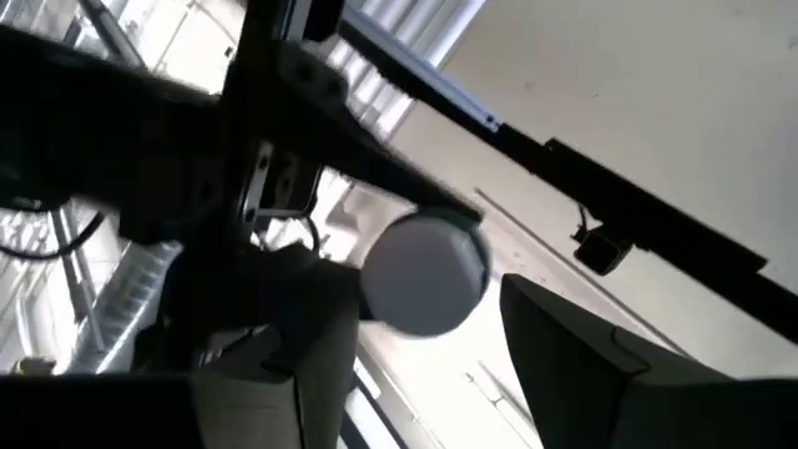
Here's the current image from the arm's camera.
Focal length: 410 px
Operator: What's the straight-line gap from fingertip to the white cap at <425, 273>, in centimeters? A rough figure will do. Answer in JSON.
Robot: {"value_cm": 2}
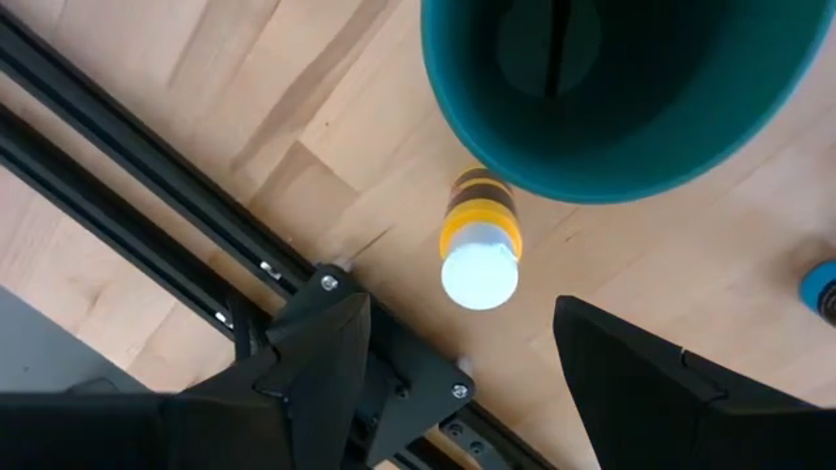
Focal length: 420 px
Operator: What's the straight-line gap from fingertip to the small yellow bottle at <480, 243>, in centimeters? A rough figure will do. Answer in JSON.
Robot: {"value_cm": 4}
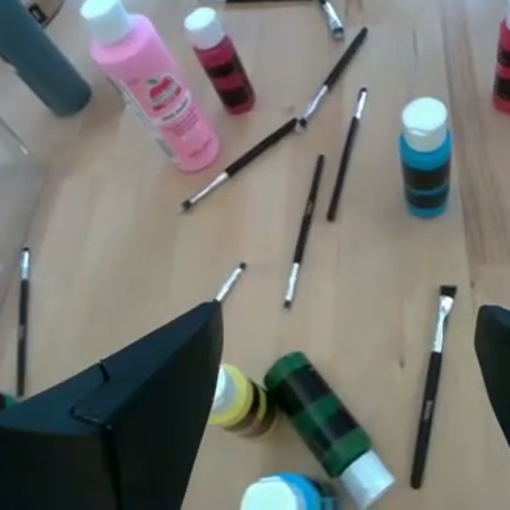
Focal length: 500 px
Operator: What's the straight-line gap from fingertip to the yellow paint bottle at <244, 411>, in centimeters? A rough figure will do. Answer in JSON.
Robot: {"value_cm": 19}
